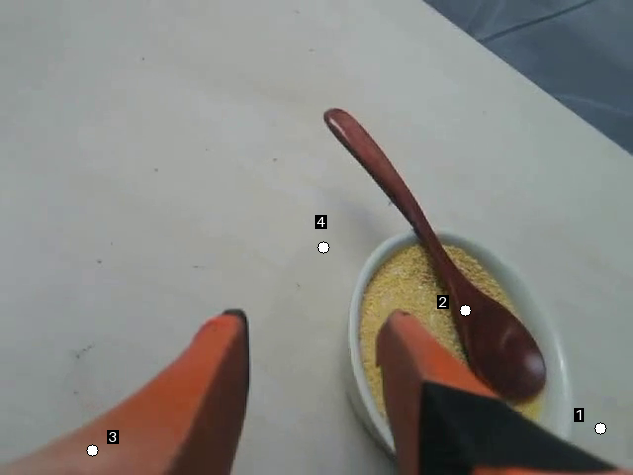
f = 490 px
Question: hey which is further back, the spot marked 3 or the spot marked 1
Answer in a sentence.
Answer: Measured from the camera, the farther of the spot marked 3 and the spot marked 1 is the spot marked 1.

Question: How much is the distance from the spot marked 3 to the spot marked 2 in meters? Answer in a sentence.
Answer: The distance separating the spot marked 3 and the spot marked 2 is roughly 0.212 meters.

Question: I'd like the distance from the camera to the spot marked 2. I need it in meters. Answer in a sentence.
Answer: The z-distance from the camera to the spot marked 2 is 0.246 meters.

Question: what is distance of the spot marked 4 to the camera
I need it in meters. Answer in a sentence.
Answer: From the lens, the spot marked 4 is about 0.285 meters away.

